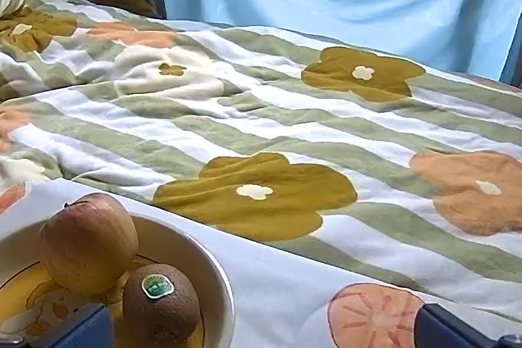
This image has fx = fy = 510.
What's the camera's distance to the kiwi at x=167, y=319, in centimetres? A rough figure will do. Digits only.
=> 30
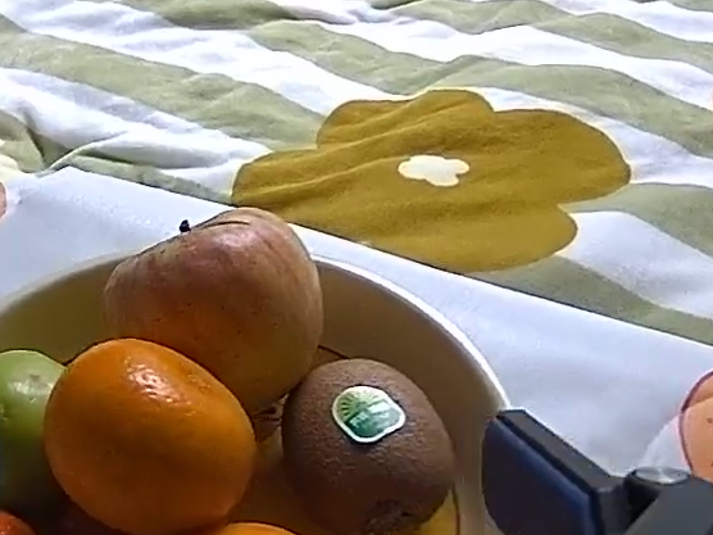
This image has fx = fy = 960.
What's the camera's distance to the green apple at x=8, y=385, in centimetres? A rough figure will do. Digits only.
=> 27
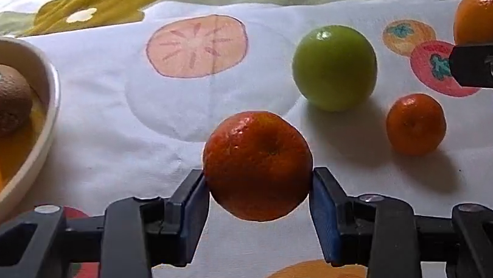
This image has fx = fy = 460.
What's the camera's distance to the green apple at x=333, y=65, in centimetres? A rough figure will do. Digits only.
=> 27
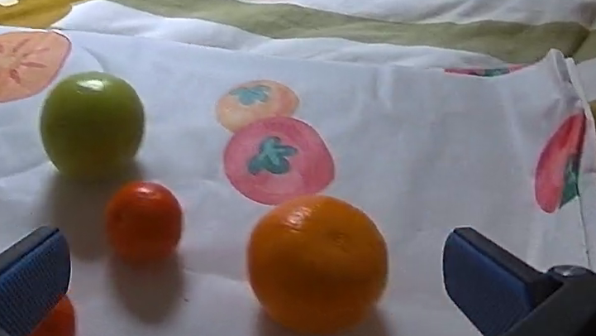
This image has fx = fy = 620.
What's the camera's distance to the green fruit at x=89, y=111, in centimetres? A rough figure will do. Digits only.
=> 29
